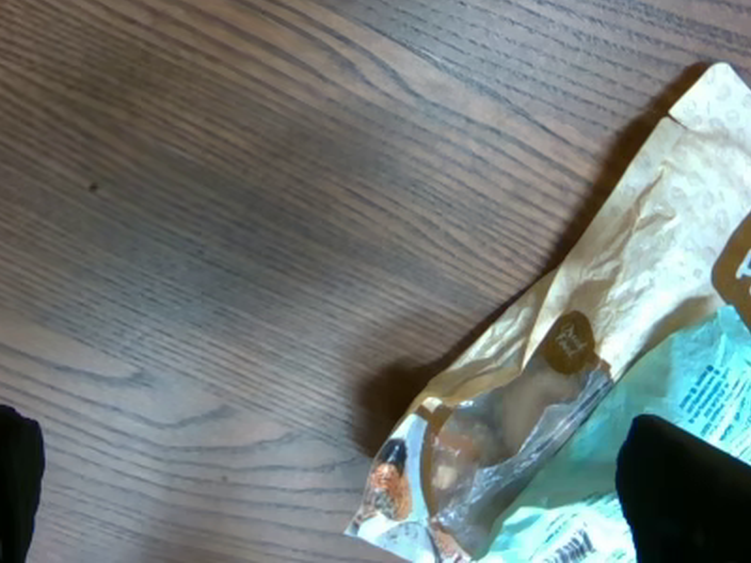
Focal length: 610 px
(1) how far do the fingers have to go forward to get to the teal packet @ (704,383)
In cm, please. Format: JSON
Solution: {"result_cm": 8.5}
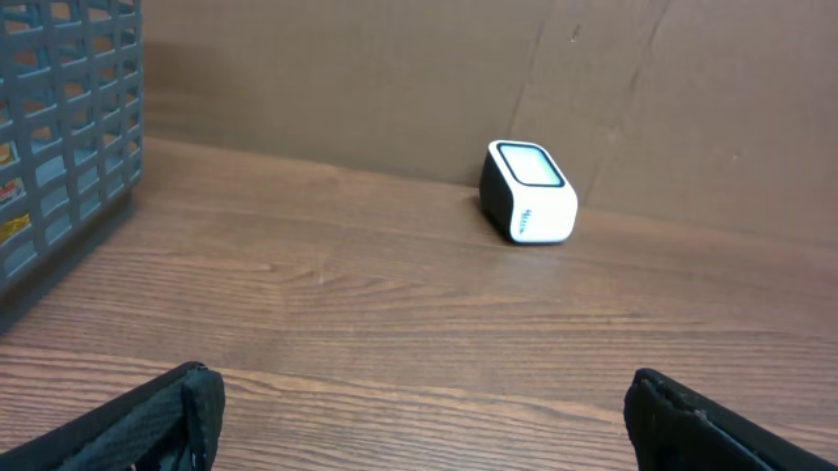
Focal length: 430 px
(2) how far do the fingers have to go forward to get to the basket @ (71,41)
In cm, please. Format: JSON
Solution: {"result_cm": 23.1}
